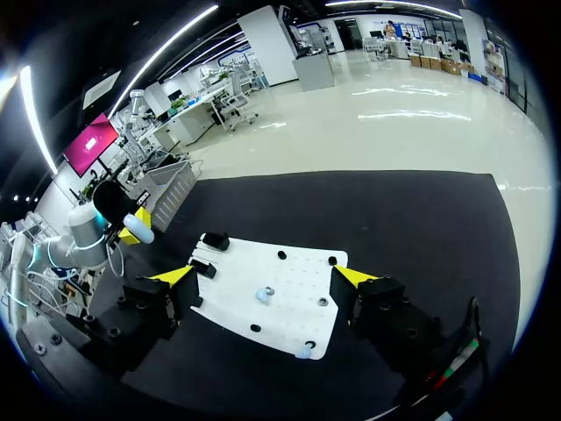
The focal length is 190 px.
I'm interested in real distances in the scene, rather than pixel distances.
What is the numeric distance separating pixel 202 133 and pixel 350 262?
165.06 inches

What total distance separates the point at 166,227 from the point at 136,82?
19.316ft

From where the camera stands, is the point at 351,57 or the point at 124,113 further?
the point at 351,57

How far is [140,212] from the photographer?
0.24m

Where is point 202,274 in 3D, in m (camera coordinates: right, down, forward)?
(-0.129, 0.133, 0.318)

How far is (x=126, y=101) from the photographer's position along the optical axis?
12.505 feet

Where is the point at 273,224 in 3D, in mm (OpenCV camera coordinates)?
(5, 37, 344)

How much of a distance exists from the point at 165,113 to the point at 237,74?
192.0 cm

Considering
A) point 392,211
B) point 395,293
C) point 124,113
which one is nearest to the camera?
point 395,293

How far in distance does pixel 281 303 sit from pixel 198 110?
427.7 centimetres

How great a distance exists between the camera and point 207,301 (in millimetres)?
278

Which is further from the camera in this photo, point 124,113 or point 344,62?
point 344,62

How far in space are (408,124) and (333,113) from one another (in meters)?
1.05

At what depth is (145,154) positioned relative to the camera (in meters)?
2.44

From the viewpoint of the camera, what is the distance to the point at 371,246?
9.62 inches

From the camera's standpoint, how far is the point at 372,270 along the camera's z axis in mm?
220

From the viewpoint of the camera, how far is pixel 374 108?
195.5 centimetres

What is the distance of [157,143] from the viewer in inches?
143.97

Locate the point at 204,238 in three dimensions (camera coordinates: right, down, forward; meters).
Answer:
(-0.128, 0.065, 0.345)

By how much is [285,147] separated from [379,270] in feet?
6.43

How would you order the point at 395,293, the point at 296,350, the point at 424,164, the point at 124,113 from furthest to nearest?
1. the point at 124,113
2. the point at 424,164
3. the point at 296,350
4. the point at 395,293

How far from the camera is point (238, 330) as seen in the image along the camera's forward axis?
0.23 meters

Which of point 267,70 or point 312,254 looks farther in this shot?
point 267,70
